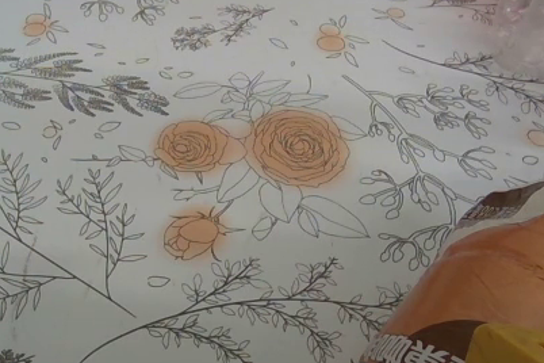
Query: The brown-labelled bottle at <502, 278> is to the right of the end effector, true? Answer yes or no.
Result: yes
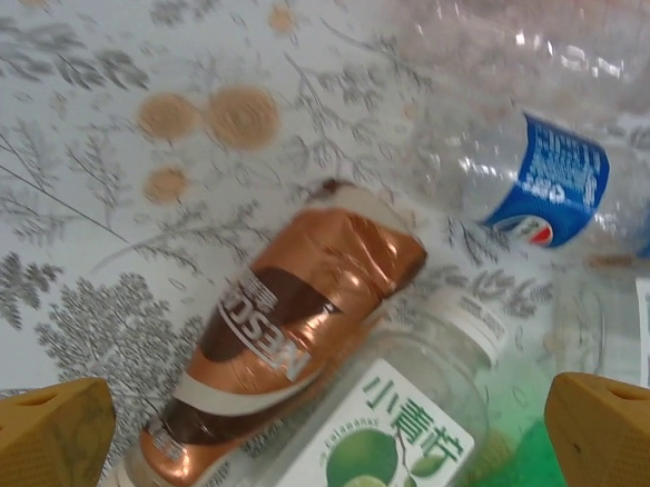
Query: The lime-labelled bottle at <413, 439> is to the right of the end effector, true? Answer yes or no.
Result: yes
